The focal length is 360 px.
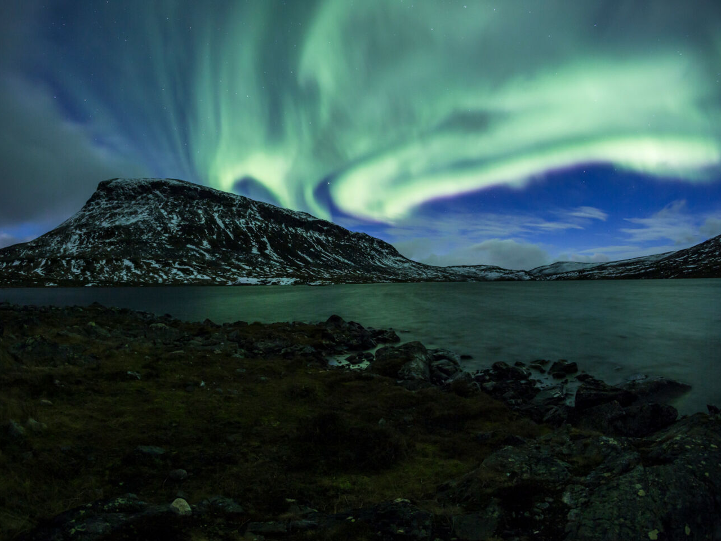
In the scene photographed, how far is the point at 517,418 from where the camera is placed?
13.6m

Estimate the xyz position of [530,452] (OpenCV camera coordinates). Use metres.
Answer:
(3.52, 3.80, 7.69)

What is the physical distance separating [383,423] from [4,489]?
869cm

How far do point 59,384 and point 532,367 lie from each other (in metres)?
25.7

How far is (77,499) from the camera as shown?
579 centimetres

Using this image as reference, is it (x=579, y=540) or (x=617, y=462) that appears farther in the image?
(x=617, y=462)

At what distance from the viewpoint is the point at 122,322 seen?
31.5 metres

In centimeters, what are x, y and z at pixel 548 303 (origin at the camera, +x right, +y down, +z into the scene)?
(3933, 709, 7775)

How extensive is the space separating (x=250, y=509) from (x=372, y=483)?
2.64 meters

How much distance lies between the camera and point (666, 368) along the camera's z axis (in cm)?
2461

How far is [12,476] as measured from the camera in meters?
5.87

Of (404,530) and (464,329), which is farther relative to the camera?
(464,329)

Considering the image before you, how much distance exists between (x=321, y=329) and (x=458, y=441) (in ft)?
79.0

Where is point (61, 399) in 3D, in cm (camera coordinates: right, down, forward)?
(-863, 374, 1011)

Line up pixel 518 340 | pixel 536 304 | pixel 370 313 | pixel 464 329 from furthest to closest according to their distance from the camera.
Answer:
pixel 536 304
pixel 370 313
pixel 464 329
pixel 518 340

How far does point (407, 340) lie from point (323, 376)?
19.8 metres

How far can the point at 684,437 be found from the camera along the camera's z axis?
715cm

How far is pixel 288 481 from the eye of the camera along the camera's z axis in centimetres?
745

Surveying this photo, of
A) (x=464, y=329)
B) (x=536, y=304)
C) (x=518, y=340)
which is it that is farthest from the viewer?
(x=536, y=304)

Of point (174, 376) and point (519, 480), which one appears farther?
point (174, 376)

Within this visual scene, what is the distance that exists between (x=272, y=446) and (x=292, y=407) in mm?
3147

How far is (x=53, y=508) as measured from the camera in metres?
5.31

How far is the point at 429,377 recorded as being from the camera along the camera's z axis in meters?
19.9
